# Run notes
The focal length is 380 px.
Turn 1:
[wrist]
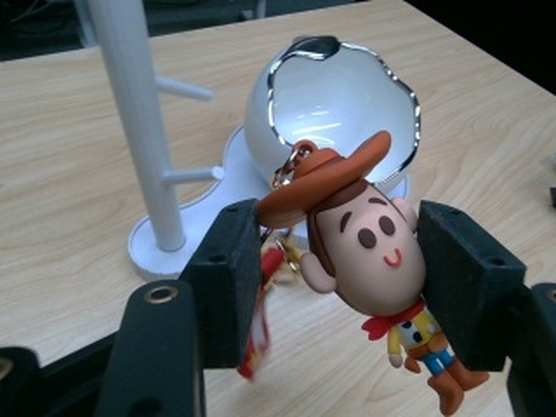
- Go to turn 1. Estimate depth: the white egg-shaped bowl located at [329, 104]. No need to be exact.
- approx. 34 cm
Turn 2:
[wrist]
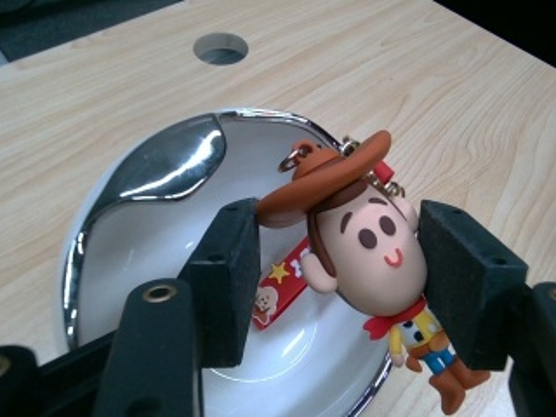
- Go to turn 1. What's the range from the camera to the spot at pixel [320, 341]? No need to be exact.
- approx. 25 cm
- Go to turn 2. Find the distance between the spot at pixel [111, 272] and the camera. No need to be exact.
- approx. 13 cm
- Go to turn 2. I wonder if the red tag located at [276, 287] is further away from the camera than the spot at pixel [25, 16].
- no
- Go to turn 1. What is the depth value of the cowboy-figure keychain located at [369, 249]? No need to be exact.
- approx. 9 cm
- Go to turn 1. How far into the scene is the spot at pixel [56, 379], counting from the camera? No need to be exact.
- approx. 6 cm
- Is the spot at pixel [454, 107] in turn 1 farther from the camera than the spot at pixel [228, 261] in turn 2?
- yes
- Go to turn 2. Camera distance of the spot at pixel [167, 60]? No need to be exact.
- approx. 33 cm
